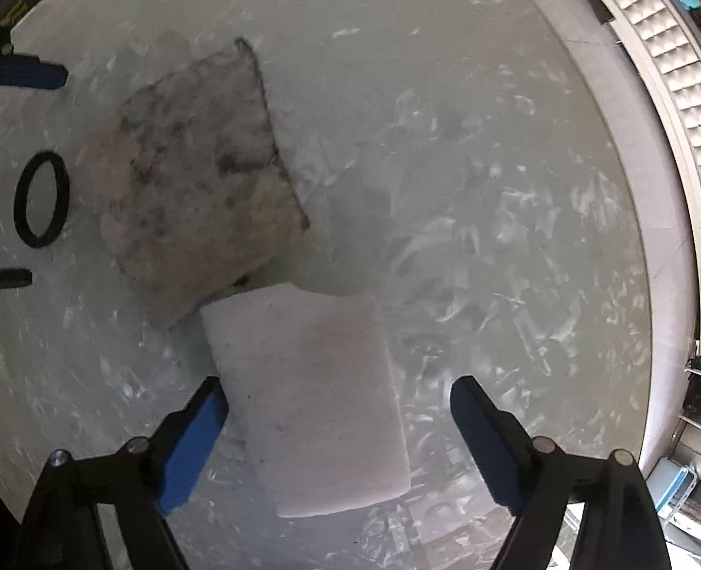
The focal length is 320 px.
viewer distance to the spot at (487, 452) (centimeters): 6.6
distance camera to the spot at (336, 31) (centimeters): 7.9
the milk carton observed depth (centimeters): No milk carton in this image
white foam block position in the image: (310, 397)
